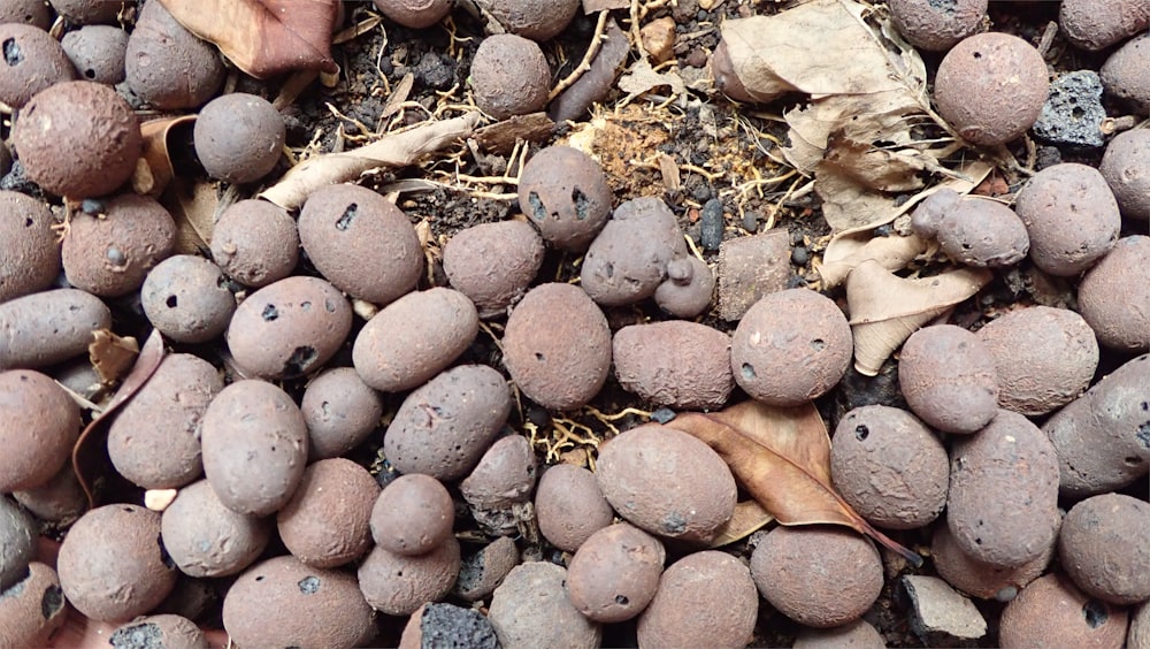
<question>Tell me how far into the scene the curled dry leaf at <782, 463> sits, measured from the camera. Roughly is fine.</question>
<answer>0.14 metres</answer>
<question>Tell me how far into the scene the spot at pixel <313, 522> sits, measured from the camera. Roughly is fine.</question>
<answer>0.13 metres</answer>
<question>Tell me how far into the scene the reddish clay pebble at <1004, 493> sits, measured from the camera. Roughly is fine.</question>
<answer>0.13 metres</answer>
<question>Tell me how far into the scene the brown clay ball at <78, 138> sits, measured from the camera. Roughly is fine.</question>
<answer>0.13 metres</answer>
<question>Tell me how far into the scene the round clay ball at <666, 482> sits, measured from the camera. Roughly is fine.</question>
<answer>0.13 metres</answer>
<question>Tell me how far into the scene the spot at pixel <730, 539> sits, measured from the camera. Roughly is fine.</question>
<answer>0.14 metres</answer>
